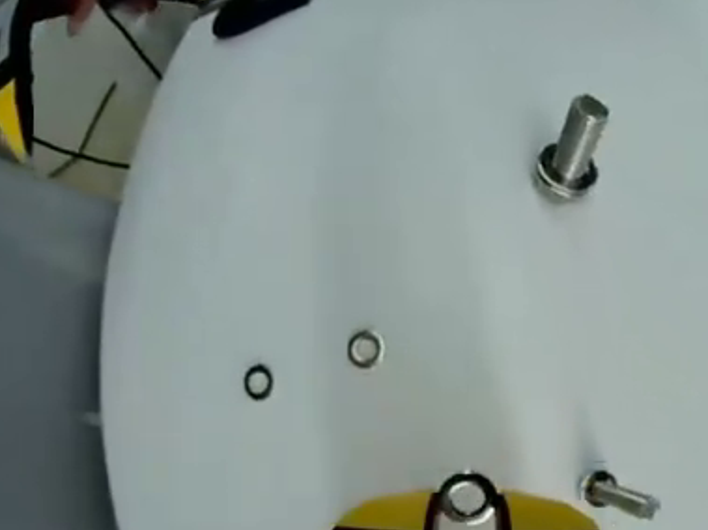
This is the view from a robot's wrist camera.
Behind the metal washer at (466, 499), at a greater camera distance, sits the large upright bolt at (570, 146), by 0.07 meters.
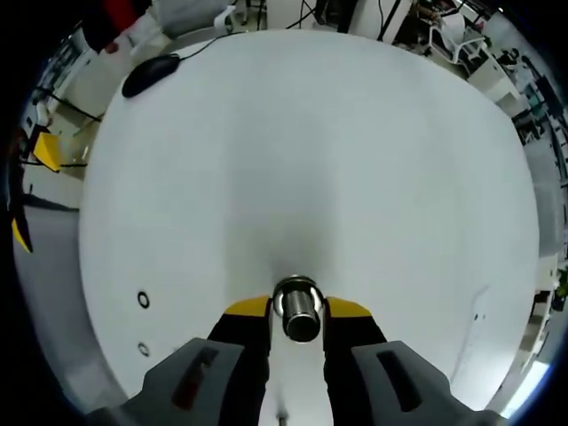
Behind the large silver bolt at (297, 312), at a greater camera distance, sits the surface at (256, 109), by 0.08 meters.
